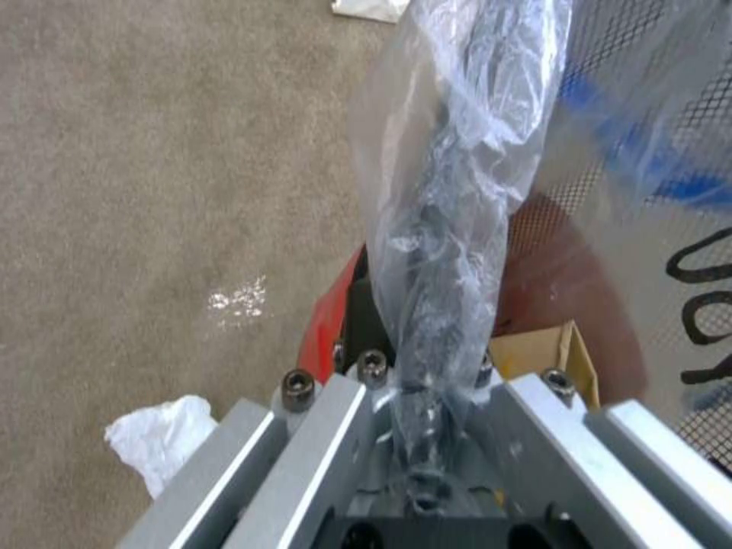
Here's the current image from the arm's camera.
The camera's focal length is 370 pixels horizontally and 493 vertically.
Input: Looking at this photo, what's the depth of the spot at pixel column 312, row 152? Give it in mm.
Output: Somewhere near 557 millimeters.
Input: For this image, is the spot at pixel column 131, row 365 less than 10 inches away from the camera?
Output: No.
